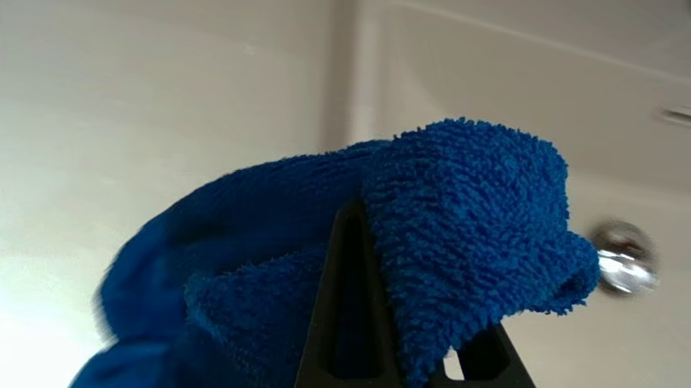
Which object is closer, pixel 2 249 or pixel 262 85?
pixel 2 249

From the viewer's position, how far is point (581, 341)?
0.47m

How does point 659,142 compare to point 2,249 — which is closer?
point 2,249

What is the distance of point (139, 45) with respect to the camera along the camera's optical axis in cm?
37.4

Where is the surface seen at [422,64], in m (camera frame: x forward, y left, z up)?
(0.450, -0.061, 0.103)

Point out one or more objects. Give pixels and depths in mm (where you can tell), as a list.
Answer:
- towel (464, 221)
- cream-white basin (688, 332): 503 mm

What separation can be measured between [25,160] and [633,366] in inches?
19.52

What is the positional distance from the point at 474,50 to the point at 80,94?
11.27 inches

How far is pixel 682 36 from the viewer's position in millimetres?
469

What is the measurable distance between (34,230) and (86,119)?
75 millimetres

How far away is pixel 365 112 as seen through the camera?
41.8 centimetres

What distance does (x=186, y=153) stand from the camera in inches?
14.09

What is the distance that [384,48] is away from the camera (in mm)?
433

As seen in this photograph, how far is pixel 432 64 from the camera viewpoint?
450 millimetres

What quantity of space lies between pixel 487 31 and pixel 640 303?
28.7 centimetres

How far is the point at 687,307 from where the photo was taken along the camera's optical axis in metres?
0.51

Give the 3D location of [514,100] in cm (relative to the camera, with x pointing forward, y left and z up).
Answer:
(48.8, -14.6, 8.0)

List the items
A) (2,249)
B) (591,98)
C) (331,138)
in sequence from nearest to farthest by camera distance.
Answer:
(2,249) < (331,138) < (591,98)
